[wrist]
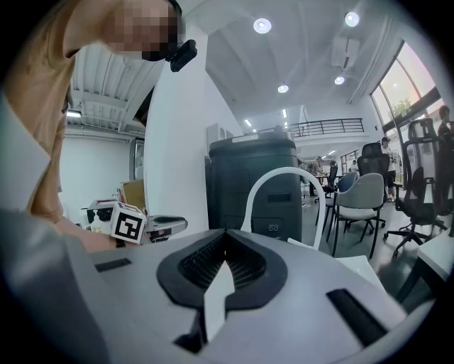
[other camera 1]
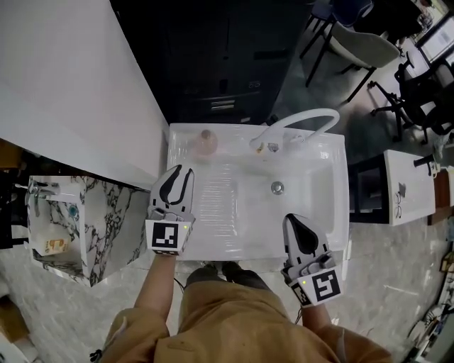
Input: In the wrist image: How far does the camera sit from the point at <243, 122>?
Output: 5.32 meters
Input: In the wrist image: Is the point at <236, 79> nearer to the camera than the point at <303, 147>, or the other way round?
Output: the point at <236, 79>
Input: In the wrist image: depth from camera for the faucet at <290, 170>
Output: 0.24 meters
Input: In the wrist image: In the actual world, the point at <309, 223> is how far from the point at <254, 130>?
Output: 5.13 meters
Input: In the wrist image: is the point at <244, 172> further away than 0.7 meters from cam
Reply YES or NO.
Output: NO
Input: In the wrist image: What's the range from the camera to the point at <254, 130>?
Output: 5.39 meters
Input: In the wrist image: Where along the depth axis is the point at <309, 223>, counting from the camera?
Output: 1.46 meters
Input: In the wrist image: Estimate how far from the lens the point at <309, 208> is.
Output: 2.19 meters
